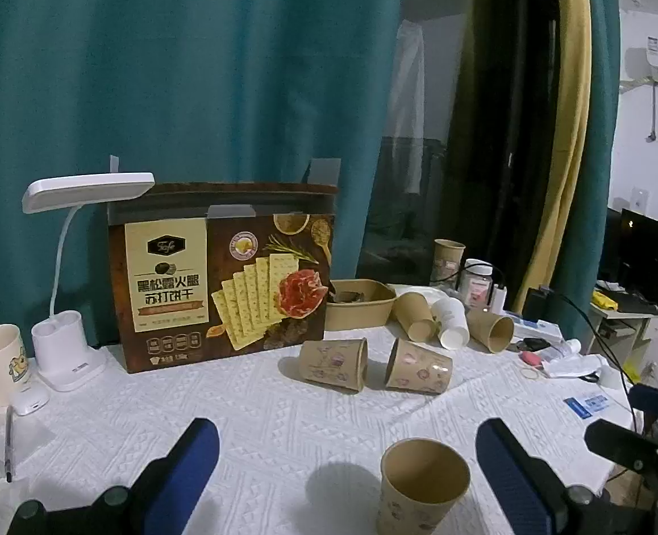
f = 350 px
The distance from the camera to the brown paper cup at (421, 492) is 26 centimeters.
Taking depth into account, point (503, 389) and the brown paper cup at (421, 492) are 29 centimeters apart.
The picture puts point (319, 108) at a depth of 57 centimeters.
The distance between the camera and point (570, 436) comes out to 36 centimeters.
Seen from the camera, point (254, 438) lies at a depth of 35 centimeters.
